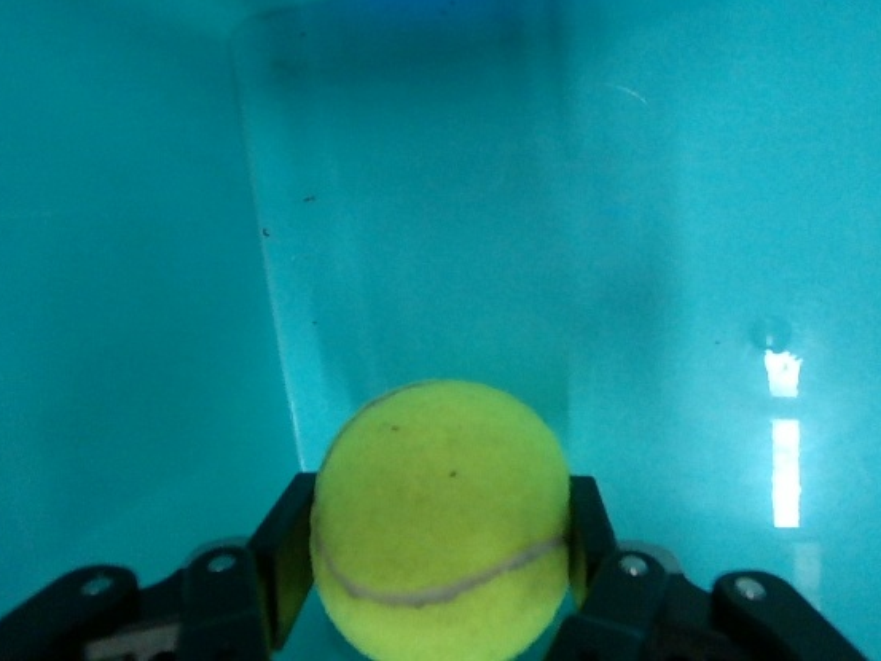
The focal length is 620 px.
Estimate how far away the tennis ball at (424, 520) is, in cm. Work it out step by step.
True size ≈ 5.6 cm
Endpoints: (311, 520), (567, 520)
Size in the image = 567 − 311 = 256 px
Distance from the camera = focal length × true size / size in the image = 620 × 5.6 / 256 = 13.6 cm
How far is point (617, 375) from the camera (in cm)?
17.9
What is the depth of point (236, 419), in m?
0.18
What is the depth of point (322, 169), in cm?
18.8
